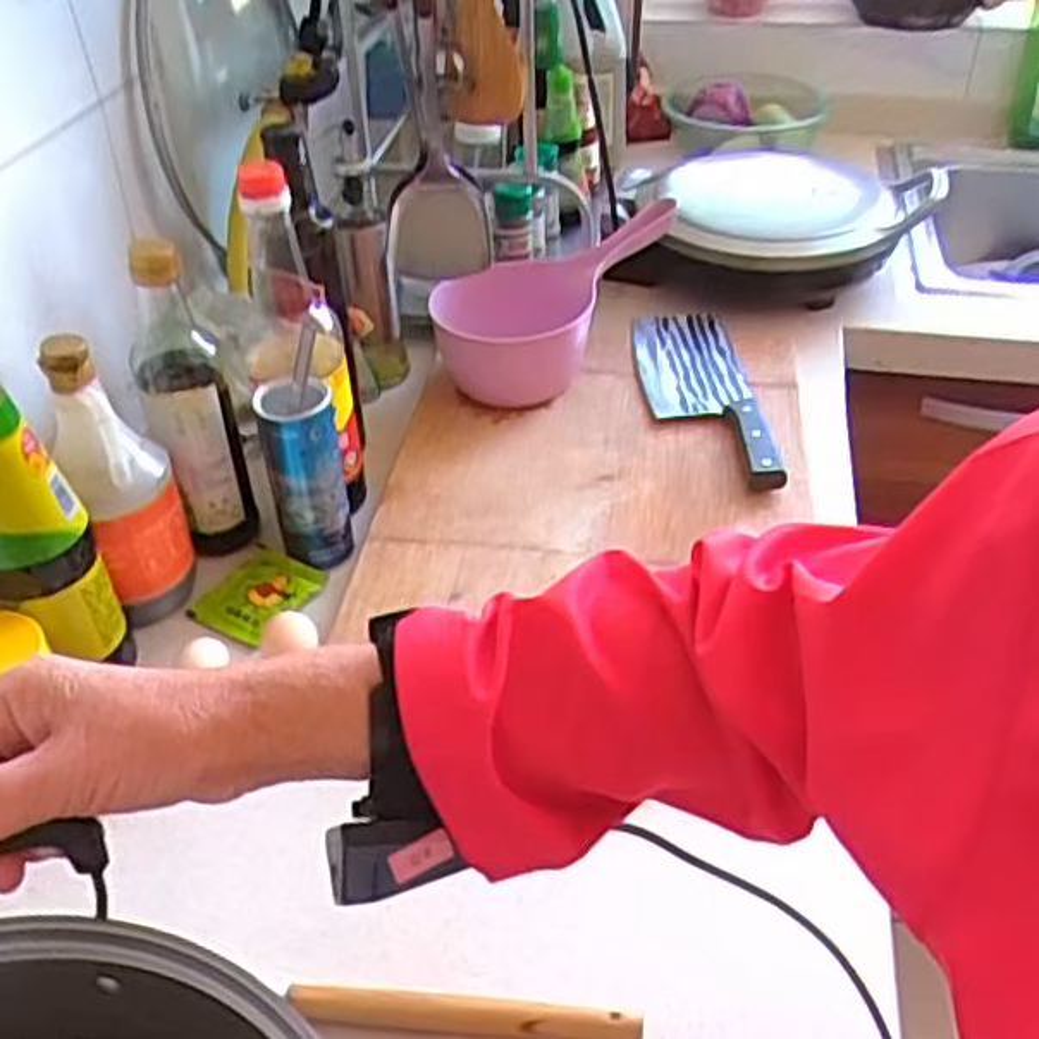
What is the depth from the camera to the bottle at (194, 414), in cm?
74.7
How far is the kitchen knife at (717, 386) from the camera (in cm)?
89.2
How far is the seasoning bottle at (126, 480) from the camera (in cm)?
71.4
